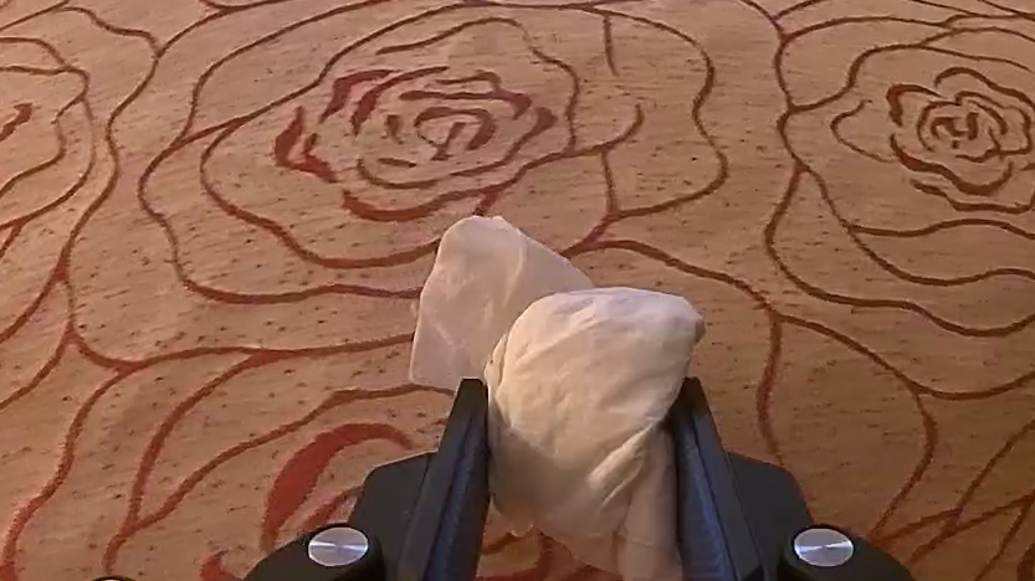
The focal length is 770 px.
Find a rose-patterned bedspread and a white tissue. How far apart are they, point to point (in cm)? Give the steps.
Rose-patterned bedspread: at (16, 270), depth ≈ 14.4 cm
White tissue: at (583, 370), depth ≈ 10.8 cm
Gap across the image ≈ 13.1 cm
Depth gap = 14.4 - 10.8 = 3.6 cm
Straight-line distance = √(gap across the image² + depth gap²) = √(13.1² + 3.6²) = 13.6 cm
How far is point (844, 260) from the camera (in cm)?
17.1
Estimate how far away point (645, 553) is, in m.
0.103
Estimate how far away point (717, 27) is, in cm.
21.5
